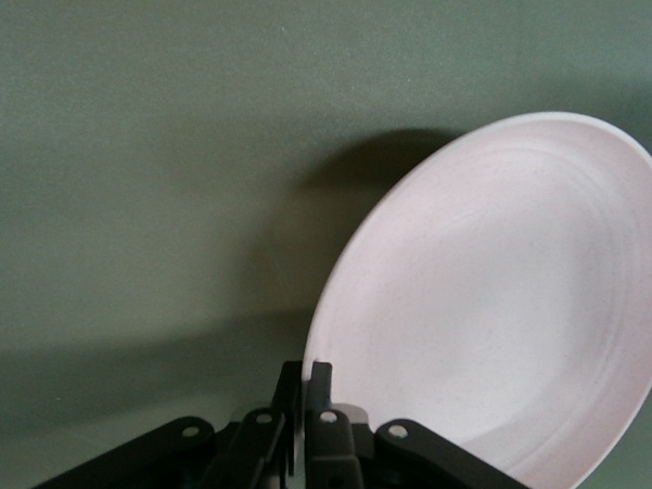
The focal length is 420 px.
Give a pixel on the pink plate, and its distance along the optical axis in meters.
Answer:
[502, 307], 0.183 meters

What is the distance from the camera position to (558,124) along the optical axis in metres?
0.14

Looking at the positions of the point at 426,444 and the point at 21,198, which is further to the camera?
the point at 21,198

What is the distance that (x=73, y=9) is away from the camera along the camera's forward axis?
0.13 meters

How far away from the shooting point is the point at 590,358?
0.660ft

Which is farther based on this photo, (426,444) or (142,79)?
(142,79)

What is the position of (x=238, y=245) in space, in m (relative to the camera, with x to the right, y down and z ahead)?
(-0.035, 0.000, 0.171)

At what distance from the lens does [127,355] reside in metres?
0.17

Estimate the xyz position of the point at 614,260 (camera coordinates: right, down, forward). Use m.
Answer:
(0.130, 0.007, 0.186)

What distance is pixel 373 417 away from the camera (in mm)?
177

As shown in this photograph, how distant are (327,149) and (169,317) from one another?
0.09m

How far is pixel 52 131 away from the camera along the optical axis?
0.14m

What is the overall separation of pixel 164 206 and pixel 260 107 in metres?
0.05

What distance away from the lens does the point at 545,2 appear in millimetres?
183

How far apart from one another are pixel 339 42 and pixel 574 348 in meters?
0.18

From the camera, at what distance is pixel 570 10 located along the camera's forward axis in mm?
189

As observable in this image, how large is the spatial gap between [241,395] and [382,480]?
0.10 metres

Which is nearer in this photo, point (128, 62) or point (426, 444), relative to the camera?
point (426, 444)
